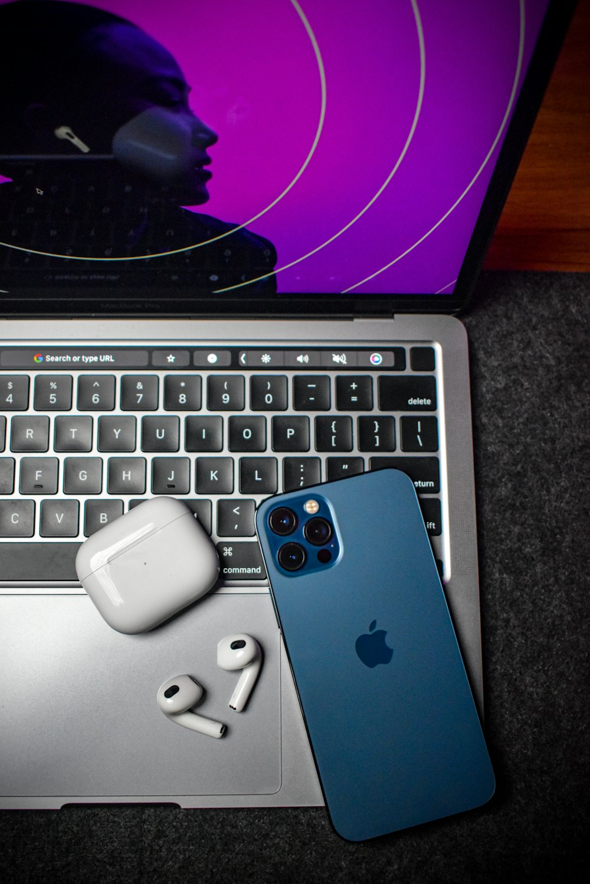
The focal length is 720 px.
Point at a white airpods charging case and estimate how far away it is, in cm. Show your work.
Pixel: (147, 564)
Edges: (92, 599), (203, 530)
Span in the image = √((203 − 92)² + (599 − 530)²) = 131 px
Physical span ≈ 5.4 cm
Distance = focal length × physical span ÷ span in the image = 720 × 5.4 ÷ 131 = 29.7 cm
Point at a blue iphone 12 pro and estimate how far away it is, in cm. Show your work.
Pixel: (373, 654)
Edges: (328, 484), (416, 824)
Span in the image = √((416 − 328)² + (824 − 484)²) = 351 px
Physical span ≈ 14.6 cm
Distance = focal length × physical span ÷ span in the image = 720 × 14.6 ÷ 351 = 29.9 cm
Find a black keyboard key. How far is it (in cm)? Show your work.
Pixel: (414, 470)
Edges: (371, 457), (439, 480)
Span in the image = √((439 − 371)² + (480 − 457)²) = 72 px
Physical span ≈ 3.1 cm
Distance = focal length × physical span ÷ span in the image = 720 × 3.1 ÷ 72 = 31.0 cm
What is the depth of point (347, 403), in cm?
31.8
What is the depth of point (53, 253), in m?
0.294
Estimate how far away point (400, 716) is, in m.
0.297
